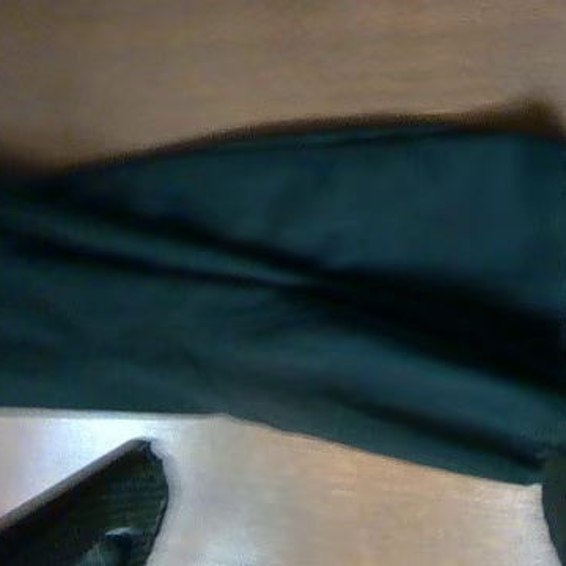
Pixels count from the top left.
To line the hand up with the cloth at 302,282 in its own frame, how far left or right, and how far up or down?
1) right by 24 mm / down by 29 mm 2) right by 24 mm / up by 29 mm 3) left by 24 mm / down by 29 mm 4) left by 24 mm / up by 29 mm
3
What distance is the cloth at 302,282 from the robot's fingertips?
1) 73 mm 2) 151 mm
2
